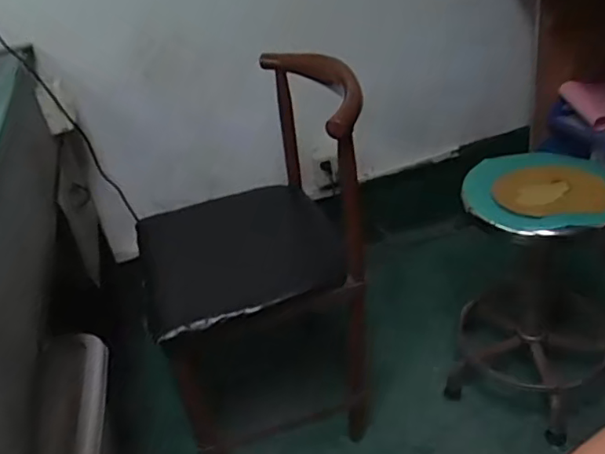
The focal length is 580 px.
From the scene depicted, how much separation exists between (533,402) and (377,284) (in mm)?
455

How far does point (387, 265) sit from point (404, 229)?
0.321 ft

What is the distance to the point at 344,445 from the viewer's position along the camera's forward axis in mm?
1067

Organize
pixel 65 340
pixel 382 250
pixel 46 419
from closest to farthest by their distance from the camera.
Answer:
pixel 46 419 → pixel 65 340 → pixel 382 250

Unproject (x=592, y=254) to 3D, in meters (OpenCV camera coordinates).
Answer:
(0.614, 0.057, 1.202)

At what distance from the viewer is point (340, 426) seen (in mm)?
1084

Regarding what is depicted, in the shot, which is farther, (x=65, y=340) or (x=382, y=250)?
(x=382, y=250)

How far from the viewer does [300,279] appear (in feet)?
4.148

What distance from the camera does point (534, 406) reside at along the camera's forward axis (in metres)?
1.044

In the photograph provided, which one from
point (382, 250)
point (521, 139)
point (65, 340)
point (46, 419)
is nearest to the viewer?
point (46, 419)

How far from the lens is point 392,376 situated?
118.6 centimetres

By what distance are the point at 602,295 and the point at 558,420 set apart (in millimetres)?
340

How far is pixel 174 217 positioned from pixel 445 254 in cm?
68.7

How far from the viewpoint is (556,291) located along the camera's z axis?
4.042 ft

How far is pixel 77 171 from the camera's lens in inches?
43.94

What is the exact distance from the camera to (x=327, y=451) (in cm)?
105.4

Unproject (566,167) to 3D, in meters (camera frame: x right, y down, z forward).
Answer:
(0.468, -0.105, 1.007)

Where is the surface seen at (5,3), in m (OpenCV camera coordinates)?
(-0.522, -0.392, 1.050)

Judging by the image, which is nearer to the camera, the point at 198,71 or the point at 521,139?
the point at 198,71

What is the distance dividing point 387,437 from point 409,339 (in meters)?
0.245

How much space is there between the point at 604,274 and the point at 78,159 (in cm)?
109.6

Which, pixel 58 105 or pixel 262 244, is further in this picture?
pixel 262 244

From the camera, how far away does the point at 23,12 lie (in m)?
1.067
